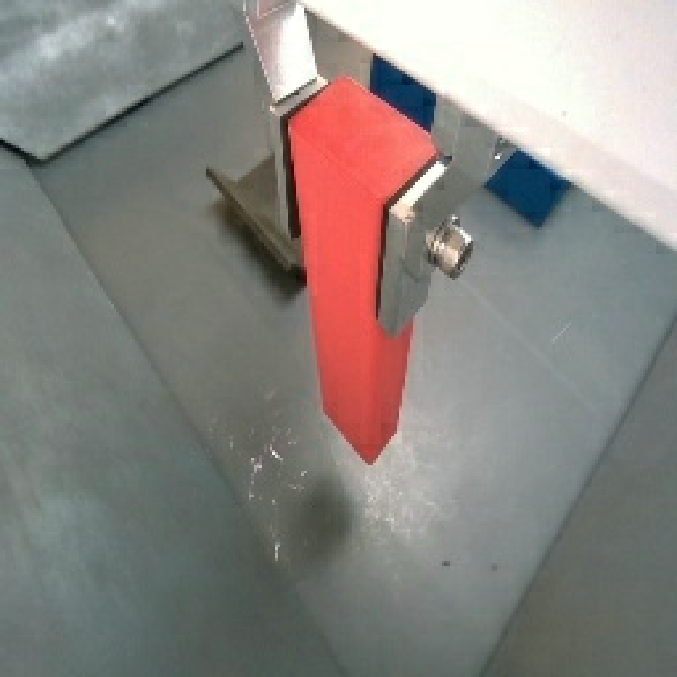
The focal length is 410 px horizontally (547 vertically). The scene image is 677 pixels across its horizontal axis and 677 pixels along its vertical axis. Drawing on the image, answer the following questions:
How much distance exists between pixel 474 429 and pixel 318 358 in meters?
0.181

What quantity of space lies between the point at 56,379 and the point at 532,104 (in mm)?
297

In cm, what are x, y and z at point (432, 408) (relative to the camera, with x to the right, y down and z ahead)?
(8.2, 4.3, 33.4)

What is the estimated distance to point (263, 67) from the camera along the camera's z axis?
120 millimetres

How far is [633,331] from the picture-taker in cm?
36.7

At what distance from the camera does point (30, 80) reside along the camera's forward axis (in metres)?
0.422

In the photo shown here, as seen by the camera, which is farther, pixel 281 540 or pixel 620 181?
pixel 281 540

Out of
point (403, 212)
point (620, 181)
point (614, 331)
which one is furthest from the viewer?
point (614, 331)

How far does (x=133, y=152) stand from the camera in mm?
446

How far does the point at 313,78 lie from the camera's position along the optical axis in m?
0.132

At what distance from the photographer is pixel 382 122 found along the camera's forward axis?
0.401 feet

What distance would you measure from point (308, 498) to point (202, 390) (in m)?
0.110

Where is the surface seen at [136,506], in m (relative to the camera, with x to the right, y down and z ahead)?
(-0.115, 0.075, 0.242)

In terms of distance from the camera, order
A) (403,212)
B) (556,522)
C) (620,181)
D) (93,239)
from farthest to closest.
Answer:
(93,239), (556,522), (403,212), (620,181)

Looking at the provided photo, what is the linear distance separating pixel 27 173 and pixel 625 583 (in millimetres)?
558

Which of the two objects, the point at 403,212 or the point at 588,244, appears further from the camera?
the point at 588,244

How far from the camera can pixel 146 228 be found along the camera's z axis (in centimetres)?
40.3

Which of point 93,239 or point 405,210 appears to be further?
point 93,239

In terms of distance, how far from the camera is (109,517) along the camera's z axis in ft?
0.752

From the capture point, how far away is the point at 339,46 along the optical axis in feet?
1.749

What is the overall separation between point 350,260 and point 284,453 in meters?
0.206

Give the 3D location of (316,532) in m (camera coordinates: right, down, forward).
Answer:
(-0.011, 0.104, 0.294)

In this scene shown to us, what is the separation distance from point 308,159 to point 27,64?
45.8 centimetres
